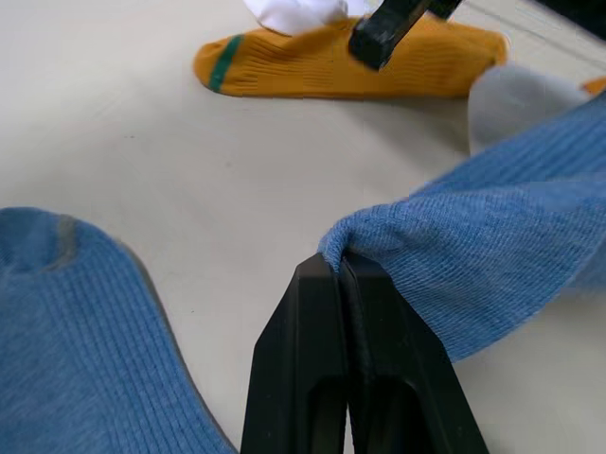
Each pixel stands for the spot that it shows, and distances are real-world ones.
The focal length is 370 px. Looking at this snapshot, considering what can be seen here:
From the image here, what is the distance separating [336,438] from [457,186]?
8.2 centimetres

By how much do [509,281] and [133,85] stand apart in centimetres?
25.2

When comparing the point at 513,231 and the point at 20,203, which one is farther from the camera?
the point at 20,203

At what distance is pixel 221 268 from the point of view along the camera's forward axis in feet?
0.56

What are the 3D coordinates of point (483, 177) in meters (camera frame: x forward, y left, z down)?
(0.111, -0.055, -0.015)

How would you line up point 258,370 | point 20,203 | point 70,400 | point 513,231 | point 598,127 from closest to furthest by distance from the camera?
point 258,370
point 513,231
point 598,127
point 70,400
point 20,203

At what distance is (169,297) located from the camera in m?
0.16

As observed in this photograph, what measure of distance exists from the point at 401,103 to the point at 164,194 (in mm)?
147

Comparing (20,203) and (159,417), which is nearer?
(159,417)

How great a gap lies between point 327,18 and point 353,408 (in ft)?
0.81

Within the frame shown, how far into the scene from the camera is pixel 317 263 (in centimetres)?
8.5

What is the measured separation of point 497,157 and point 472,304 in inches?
1.93

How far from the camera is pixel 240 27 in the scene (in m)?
0.27

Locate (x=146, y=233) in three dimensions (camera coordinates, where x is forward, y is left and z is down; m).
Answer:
(0.183, 0.077, 0.004)

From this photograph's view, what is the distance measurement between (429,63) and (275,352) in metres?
0.20

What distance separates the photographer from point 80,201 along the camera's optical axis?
7.76 inches

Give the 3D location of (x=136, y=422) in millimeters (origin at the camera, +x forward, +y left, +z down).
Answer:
(132, 60, 71)

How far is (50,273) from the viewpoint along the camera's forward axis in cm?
16.1

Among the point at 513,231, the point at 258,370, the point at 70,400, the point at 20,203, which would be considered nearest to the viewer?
the point at 258,370

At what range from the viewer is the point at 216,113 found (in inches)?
8.96

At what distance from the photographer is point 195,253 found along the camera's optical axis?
17.6 centimetres

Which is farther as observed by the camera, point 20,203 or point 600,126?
point 20,203

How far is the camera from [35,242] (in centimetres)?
17.0
